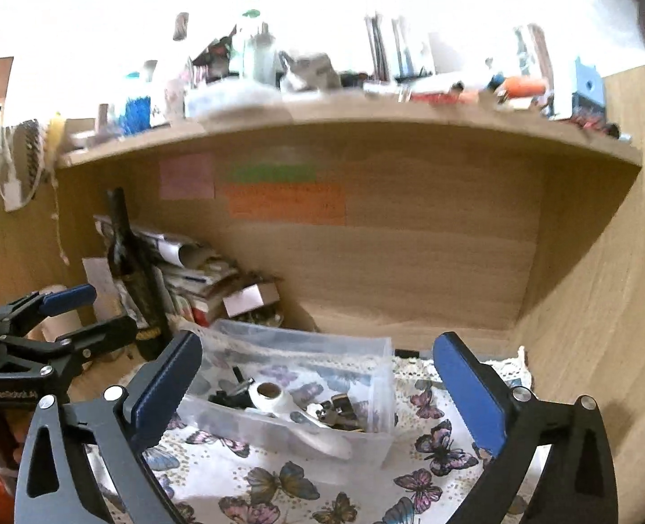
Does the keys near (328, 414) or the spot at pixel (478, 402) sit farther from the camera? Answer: Between the keys near (328, 414) and the spot at pixel (478, 402), the object deeper in the scene is the keys near (328, 414).
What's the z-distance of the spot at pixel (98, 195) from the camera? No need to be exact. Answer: From the viewpoint of this photo, the spot at pixel (98, 195) is 41 centimeters away.
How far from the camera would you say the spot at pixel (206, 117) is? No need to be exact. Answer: From where the picture was taken, the spot at pixel (206, 117) is about 19 centimeters away.
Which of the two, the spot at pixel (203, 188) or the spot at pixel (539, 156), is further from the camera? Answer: Given the spot at pixel (203, 188) and the spot at pixel (539, 156), the farther one from the lens is the spot at pixel (203, 188).
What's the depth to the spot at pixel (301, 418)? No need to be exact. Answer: In camera coordinates, the spot at pixel (301, 418) has a depth of 29 centimeters.
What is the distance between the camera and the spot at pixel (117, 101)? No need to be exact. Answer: The camera is separated from the spot at pixel (117, 101) by 32 centimeters.
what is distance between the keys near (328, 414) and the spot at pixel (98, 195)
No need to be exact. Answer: The distance of the keys near (328, 414) from the spot at pixel (98, 195) is about 56 centimeters.
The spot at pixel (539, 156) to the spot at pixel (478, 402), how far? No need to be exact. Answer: The segment joining the spot at pixel (539, 156) and the spot at pixel (478, 402) has a length of 40 centimeters.
